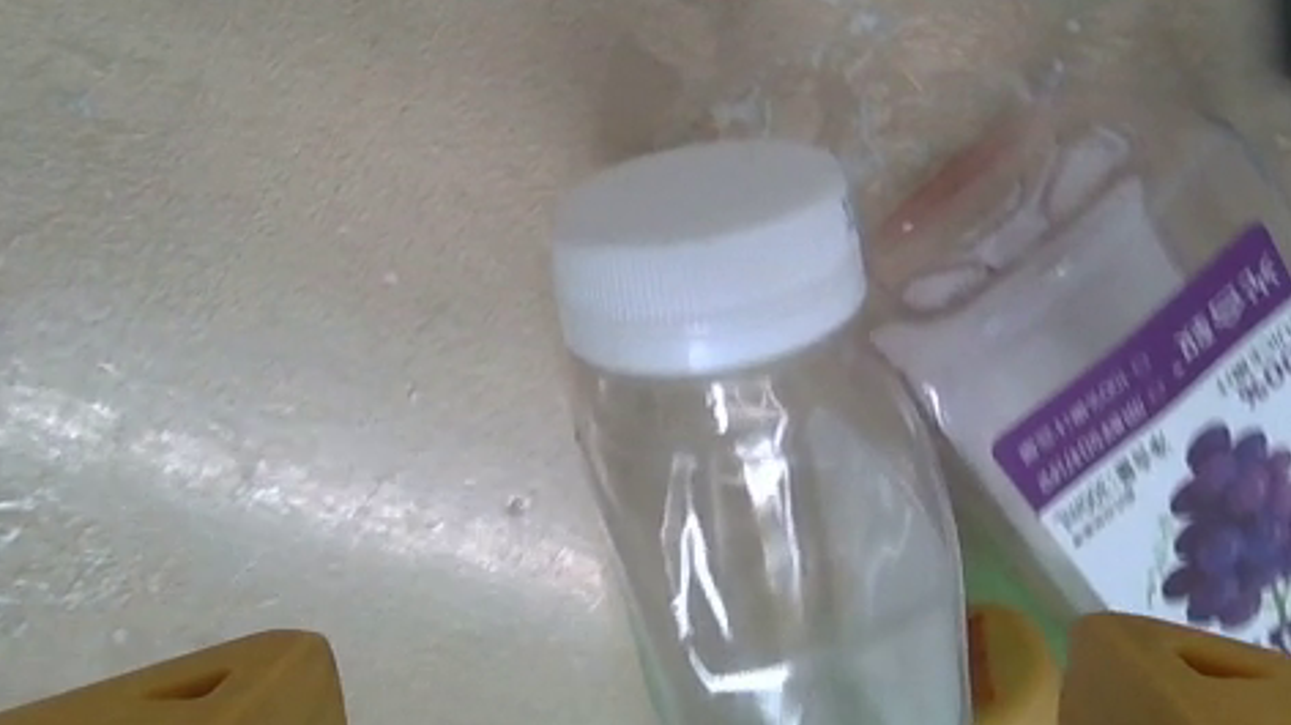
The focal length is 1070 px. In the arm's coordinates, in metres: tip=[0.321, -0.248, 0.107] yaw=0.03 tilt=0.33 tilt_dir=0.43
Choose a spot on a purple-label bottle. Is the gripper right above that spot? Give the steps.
Purple-label bottle: pixel (1188, 452)
Where the gripper would land: (526, 322)
Error right in the image ≈ 0.095 m
Error up in the image ≈ -0.016 m
Image right, in the arm's axes = (cos(yaw), sin(yaw)) = (cos(0.03), sin(0.03)) = (1.000, 0.030)
Image up, in the arm's axes = (-sin(yaw), cos(yaw)) = (-0.030, 1.000)
Move = error right × image right + error up × image up = 0.095 × (1.000, 0.030) + (-0.016) × (-0.030, 1.000) = (0.095, -0.013) m
Goal = tip + move = (0.321, -0.248) + (0.095, -0.013) = (0.416, -0.261) m
Length of the move = √(0.095² + (-0.013)²) = 0.096 m
Lined up (within 0.02 m)? 0.096 ≥ 0.02, so no
